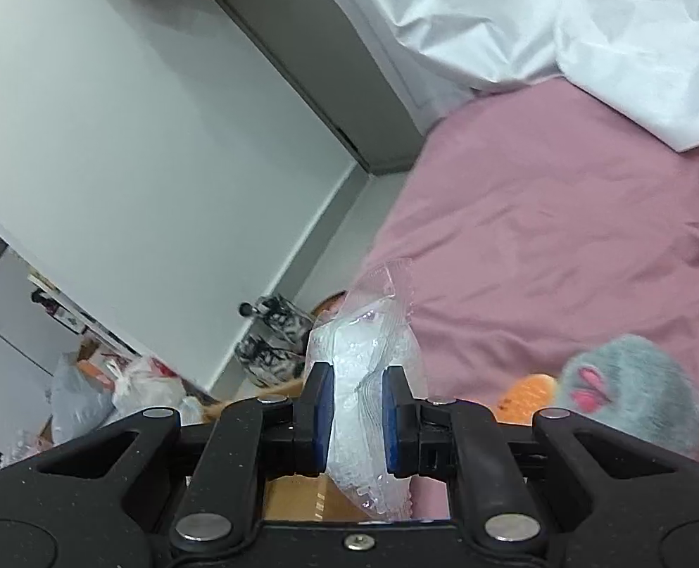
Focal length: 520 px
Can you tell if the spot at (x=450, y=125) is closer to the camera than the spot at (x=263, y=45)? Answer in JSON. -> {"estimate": true}
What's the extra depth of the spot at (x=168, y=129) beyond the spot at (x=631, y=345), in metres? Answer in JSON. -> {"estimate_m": 1.11}
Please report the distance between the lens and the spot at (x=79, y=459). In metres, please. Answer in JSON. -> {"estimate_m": 0.08}
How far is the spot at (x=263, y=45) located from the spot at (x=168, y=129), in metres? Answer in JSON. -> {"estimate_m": 0.42}
